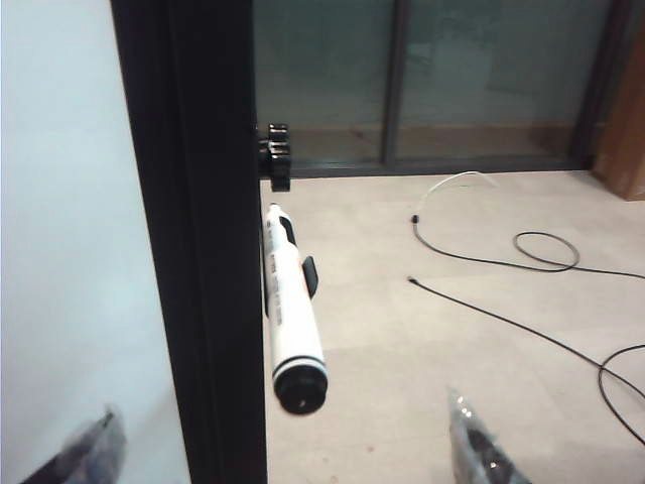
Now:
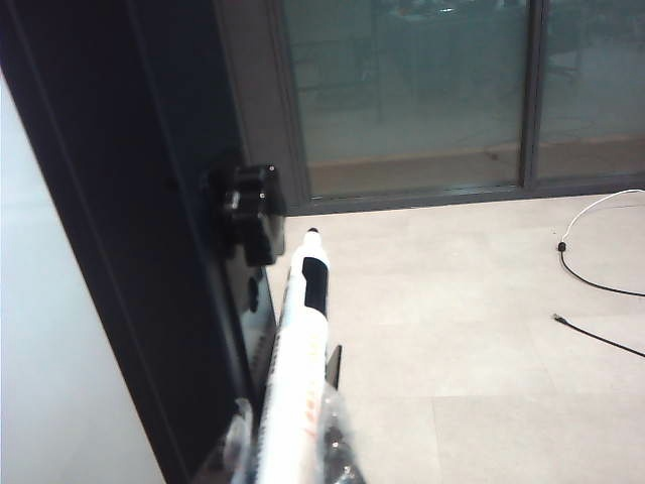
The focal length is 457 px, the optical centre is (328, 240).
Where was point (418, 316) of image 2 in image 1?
hidden
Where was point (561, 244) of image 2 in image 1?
[415, 216]
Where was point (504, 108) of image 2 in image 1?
[370, 90]
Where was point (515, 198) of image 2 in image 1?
[377, 174]
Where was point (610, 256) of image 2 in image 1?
[452, 227]
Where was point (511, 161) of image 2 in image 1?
[375, 140]
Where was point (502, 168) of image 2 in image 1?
[366, 146]
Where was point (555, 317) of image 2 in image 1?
[409, 278]
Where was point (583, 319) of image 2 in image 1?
[430, 280]
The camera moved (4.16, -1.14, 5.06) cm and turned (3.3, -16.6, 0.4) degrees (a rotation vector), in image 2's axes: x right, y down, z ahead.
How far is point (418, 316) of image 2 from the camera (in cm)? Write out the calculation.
Same point in image 1: hidden, so can't triangulate
Estimated depth ~ 148.0 cm
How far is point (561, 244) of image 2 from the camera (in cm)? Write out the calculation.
Same point in image 1: (415, 216)
Lens distortion: small
With the camera's turn undone = (415, 216) rotated by (-3.3, 16.6, -0.4) degrees = (564, 240)
Parallax in y = 240 - 244 = -4 px, too small to triangulate
Estimated depth ~ 175.4 cm
